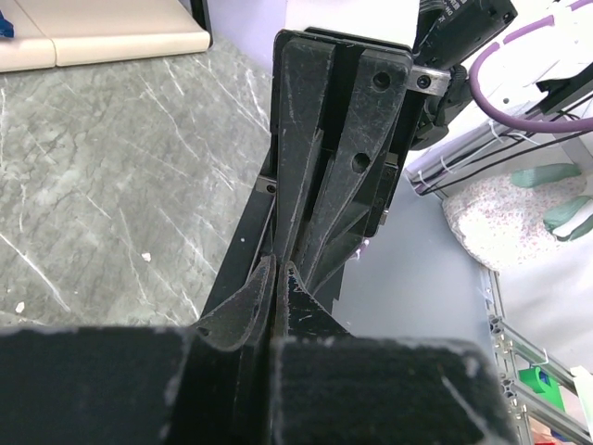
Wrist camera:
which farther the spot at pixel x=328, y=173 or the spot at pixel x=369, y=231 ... spot at pixel x=369, y=231
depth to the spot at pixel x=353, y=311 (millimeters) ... 486
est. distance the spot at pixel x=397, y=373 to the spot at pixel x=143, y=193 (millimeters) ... 389
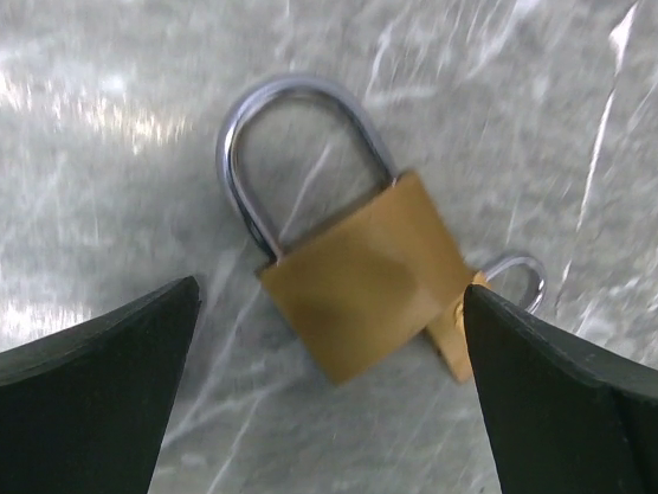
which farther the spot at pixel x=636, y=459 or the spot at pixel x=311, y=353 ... spot at pixel x=311, y=353
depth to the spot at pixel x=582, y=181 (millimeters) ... 199
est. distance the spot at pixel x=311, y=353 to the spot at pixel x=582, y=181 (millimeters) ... 140
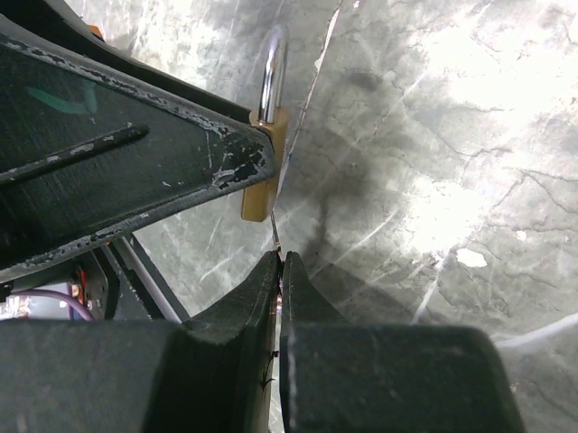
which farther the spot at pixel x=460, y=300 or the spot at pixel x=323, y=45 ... spot at pixel x=323, y=45
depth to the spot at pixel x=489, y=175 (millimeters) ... 100
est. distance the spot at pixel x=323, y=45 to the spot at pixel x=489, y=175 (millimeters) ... 81
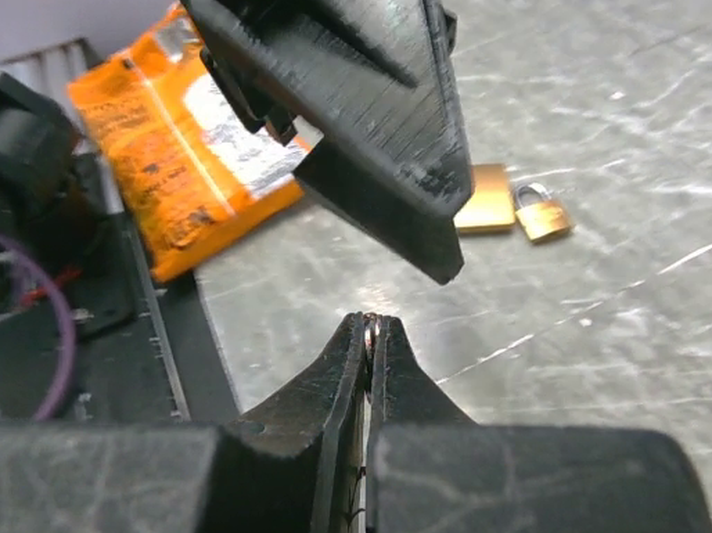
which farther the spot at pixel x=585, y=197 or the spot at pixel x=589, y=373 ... spot at pixel x=585, y=197
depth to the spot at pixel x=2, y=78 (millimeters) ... 368
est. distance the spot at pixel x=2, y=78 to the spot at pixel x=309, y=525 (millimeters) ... 414
